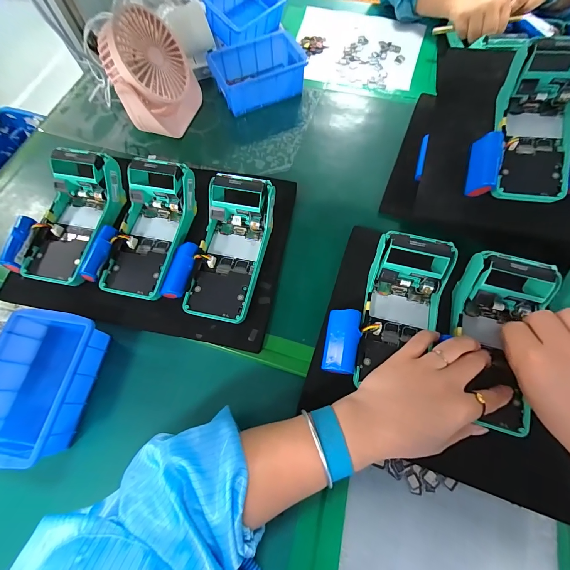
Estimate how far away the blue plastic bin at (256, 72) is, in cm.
48.5
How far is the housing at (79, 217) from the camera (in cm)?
37.0
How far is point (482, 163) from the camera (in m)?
0.332
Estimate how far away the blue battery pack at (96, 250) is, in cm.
34.9
